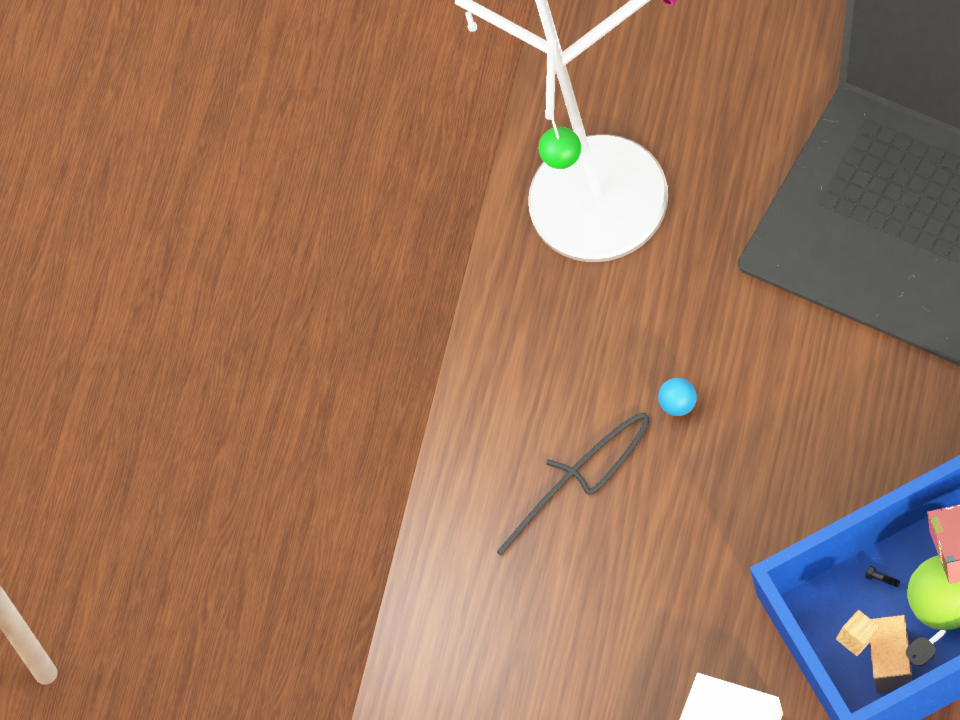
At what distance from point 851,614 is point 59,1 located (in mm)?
1689

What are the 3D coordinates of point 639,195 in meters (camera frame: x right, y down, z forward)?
(0.170, -0.175, 4.543)

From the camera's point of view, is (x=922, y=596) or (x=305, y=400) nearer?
(x=922, y=596)

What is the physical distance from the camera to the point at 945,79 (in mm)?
4471

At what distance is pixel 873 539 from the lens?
432.8 cm

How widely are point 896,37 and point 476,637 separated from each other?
768mm

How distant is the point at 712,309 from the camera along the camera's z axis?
4.487m

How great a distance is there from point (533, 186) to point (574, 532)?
0.402 metres

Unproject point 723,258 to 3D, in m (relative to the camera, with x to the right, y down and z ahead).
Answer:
(0.257, -0.107, 4.511)

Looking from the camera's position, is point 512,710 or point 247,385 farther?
point 247,385

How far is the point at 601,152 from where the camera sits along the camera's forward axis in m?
4.572

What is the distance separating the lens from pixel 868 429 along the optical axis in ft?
14.435

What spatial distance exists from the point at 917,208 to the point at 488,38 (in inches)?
41.46

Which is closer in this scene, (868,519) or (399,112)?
(868,519)

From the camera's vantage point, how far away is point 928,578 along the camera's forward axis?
4.235 metres

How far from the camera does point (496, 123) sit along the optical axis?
17.553ft

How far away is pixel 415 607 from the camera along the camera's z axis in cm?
439.4
